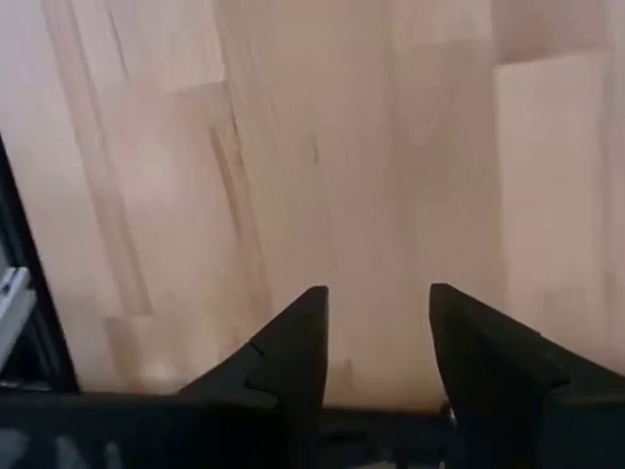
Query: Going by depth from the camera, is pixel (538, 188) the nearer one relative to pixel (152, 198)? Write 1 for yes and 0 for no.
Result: 1
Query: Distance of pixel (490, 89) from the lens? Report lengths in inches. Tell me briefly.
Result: I'd estimate 7.6 inches.
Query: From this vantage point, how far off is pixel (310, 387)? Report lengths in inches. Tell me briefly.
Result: I'd estimate 3.1 inches.
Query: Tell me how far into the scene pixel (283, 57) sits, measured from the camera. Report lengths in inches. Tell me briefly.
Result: 8.8 inches or so.
